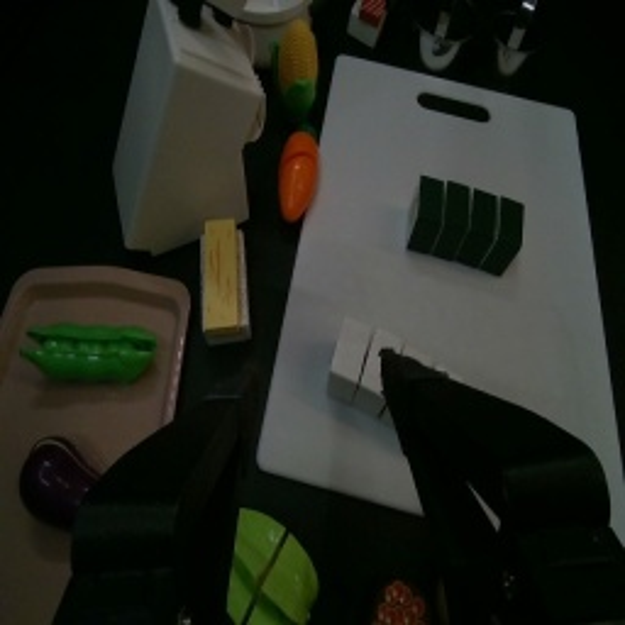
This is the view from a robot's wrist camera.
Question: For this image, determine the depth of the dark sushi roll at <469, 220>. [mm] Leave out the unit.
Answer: 325

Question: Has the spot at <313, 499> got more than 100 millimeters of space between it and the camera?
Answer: Yes.

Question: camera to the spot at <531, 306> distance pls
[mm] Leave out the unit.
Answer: 348

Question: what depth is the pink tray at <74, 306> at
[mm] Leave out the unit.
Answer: 333

